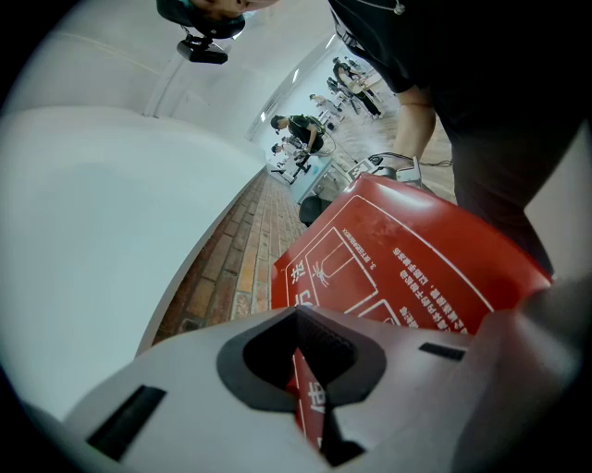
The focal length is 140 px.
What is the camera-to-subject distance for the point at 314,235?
16.6 cm

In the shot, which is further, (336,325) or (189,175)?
(189,175)

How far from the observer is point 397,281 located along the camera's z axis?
0.091 m

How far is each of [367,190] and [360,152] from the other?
3038 mm

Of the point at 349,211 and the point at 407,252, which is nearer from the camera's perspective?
the point at 407,252

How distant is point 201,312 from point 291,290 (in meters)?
0.291

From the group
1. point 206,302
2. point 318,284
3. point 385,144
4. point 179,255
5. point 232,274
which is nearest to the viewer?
point 318,284

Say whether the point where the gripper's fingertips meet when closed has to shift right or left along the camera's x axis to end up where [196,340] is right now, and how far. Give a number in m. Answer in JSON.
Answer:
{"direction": "left", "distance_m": 0.057}

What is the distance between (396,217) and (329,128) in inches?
175.81

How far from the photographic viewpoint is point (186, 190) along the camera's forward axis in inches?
14.93

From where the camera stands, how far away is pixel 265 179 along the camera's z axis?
2113 millimetres

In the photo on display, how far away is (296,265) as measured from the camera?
16.2cm

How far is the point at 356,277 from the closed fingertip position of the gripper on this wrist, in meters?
0.050

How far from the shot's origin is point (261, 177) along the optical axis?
202.4cm

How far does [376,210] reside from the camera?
125 millimetres

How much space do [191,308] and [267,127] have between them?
4.068 metres

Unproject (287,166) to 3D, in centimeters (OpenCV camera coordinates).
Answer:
(-16.2, -161.2, 293.9)

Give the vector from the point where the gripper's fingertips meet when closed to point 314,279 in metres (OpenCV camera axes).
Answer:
(0.013, -0.010, 0.027)

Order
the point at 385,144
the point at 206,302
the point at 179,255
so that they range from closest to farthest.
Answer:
the point at 179,255 → the point at 206,302 → the point at 385,144

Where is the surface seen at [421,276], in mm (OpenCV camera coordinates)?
(93, 29, 78)

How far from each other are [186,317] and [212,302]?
79 millimetres

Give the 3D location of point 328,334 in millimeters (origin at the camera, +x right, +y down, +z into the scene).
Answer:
(20, 56, 68)

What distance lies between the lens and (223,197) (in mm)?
505

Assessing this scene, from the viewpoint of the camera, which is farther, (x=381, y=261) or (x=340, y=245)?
(x=340, y=245)

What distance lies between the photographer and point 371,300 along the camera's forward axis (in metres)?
0.098

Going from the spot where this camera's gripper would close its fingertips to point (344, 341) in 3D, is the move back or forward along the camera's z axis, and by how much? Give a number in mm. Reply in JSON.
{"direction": "back", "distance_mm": 51}

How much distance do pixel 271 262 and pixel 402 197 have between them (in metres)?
0.562
